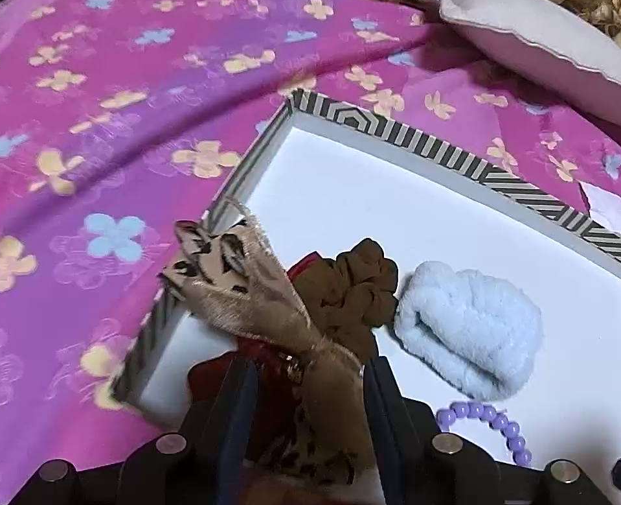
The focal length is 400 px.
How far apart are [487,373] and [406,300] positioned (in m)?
0.060

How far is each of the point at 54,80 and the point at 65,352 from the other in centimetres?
26.3

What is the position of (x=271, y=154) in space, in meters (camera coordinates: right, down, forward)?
(-0.026, -0.066, 0.261)

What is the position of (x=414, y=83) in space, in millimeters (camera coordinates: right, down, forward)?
(99, -162, 349)

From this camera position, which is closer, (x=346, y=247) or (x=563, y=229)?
(x=346, y=247)

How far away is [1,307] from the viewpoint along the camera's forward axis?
173mm

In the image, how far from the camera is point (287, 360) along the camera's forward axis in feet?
0.523

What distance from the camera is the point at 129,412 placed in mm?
163

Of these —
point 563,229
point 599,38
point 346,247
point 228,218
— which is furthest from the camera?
point 599,38

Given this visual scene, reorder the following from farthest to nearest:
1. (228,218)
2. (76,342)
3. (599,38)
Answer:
(599,38), (228,218), (76,342)

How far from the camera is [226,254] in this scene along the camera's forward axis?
143 mm

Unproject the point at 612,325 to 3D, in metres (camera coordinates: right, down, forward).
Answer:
(0.242, 0.056, 0.247)

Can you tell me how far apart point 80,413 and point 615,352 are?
35.4 centimetres

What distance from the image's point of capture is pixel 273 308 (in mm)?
146

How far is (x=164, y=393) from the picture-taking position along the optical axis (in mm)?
168

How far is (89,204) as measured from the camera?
0.724 ft

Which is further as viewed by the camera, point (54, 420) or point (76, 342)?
point (76, 342)

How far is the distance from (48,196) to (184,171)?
0.092 m

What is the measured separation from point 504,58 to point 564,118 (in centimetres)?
10.3

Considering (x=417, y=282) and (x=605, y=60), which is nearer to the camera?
(x=417, y=282)

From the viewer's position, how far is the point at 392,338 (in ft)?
0.684

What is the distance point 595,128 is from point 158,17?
533 mm

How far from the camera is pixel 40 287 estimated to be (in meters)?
0.186
